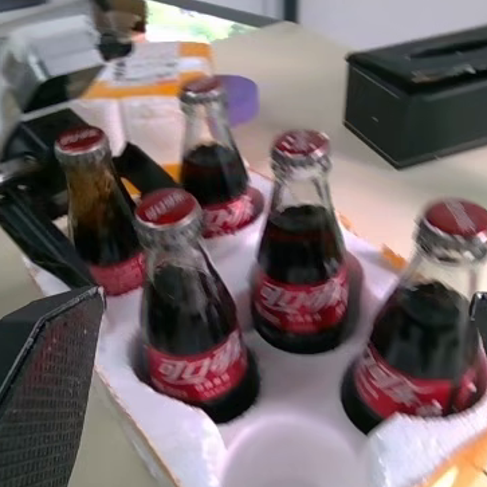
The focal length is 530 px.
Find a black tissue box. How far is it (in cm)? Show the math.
Pixel: (427, 98)
Opposite edges: (451, 33), (475, 146)
Size in the image = sqrt((475 - 451)^2 + (146 - 33)^2) = 116 px
True size: about 12.2 cm
Depth = focal length * true size / size in the image = 530 * 12.2 / 116 = 55.7 cm
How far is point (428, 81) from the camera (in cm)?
51.7
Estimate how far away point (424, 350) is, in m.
0.22
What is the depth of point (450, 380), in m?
0.22
